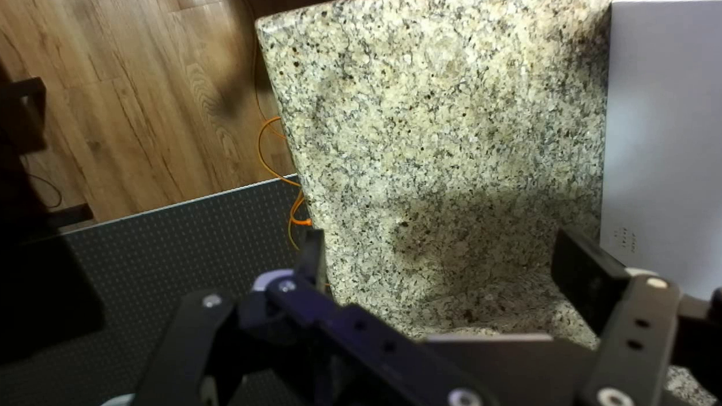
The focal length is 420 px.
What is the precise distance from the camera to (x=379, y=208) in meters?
0.630

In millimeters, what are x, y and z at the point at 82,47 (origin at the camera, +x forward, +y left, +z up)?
(1228, 805, 451)

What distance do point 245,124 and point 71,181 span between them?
0.583 meters

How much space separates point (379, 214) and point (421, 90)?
0.618 ft

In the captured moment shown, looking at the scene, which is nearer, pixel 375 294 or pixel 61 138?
pixel 375 294

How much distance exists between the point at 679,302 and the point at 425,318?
23.38 inches

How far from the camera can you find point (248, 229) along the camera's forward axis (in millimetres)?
1533

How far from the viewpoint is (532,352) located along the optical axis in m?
0.093

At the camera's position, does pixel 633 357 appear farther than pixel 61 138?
No

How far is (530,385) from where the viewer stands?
83 millimetres

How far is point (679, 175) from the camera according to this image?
0.527 m

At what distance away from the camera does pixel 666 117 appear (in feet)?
1.731

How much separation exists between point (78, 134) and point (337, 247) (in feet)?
3.650

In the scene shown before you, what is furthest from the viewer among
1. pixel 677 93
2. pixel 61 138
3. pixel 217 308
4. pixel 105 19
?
pixel 61 138

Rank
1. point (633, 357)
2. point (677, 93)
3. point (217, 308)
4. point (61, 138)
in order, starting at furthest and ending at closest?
point (61, 138), point (677, 93), point (217, 308), point (633, 357)

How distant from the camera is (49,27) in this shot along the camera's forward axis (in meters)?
1.198

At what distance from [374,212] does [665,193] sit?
389 millimetres

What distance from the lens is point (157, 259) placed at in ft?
4.953

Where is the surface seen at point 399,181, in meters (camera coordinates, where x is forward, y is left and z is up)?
(0.619, -0.057, 0.031)

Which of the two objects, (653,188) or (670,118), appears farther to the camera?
(653,188)

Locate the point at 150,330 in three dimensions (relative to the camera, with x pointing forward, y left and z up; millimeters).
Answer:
(1607, 797, -485)

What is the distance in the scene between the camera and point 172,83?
130.7cm

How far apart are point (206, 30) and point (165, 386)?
137.0cm
